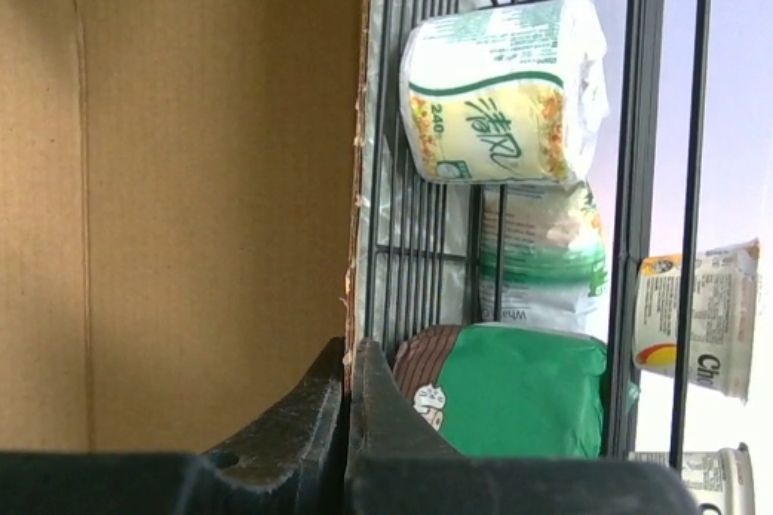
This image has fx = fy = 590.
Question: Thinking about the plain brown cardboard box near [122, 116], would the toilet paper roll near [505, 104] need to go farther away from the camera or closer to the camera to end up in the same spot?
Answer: closer

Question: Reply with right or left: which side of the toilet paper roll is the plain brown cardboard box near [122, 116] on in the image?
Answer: left

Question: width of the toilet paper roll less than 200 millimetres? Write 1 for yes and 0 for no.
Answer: 1

